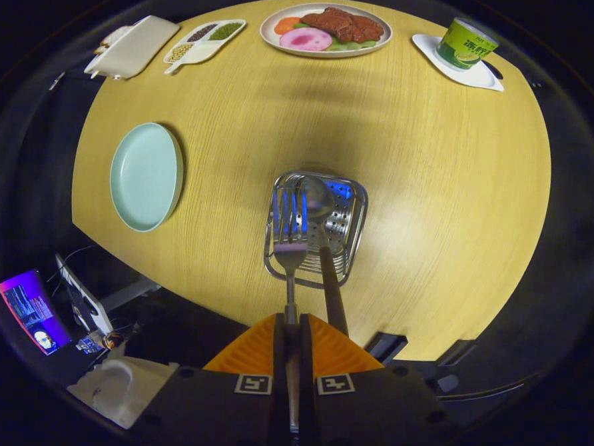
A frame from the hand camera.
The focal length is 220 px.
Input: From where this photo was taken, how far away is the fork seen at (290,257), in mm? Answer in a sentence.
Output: By my estimate, the fork seen at (290,257) is 150 mm from the camera.
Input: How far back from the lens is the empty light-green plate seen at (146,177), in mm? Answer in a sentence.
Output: The depth of the empty light-green plate seen at (146,177) is 320 mm.
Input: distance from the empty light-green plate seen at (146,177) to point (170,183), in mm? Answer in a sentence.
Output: Going straight from the empty light-green plate seen at (146,177) to point (170,183) covers 70 mm.
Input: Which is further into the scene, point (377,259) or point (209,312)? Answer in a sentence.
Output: Of point (377,259) and point (209,312), the more remote from the camera is point (209,312).
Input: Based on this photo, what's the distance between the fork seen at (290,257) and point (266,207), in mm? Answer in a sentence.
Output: A straight line from the fork seen at (290,257) to point (266,207) would be 152 mm long.
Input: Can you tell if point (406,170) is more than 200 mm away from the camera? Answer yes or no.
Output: Yes
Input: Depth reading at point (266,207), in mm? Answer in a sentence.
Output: The camera sees point (266,207) at a depth of 289 mm.
